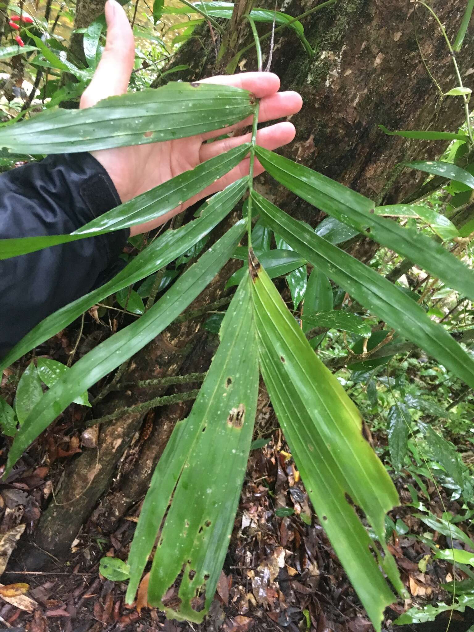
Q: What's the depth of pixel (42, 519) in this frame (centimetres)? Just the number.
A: 76.1
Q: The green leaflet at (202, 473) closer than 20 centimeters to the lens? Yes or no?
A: No
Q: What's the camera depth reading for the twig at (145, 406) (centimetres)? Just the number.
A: 63.8
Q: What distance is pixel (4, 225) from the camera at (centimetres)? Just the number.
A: 40.9
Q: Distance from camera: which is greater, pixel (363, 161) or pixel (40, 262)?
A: pixel (363, 161)
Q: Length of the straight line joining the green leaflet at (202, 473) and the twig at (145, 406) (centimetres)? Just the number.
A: 36.5
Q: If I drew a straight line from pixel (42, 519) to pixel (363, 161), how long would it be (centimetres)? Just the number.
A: 80.6
